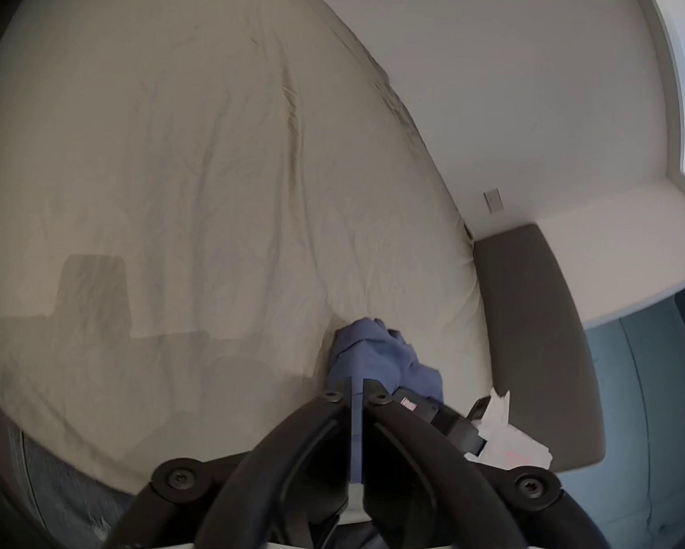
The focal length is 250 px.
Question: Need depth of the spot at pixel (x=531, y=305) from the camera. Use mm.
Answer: around 1030 mm

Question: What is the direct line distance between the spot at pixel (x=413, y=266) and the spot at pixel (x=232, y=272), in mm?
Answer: around 366 mm

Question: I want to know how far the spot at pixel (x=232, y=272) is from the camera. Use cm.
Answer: around 17.6 cm

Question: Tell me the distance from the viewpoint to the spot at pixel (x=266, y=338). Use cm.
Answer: around 18.6 cm

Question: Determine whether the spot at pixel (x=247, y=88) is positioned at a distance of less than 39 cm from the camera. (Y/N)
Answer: Y

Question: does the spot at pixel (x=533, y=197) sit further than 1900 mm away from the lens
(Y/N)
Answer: N

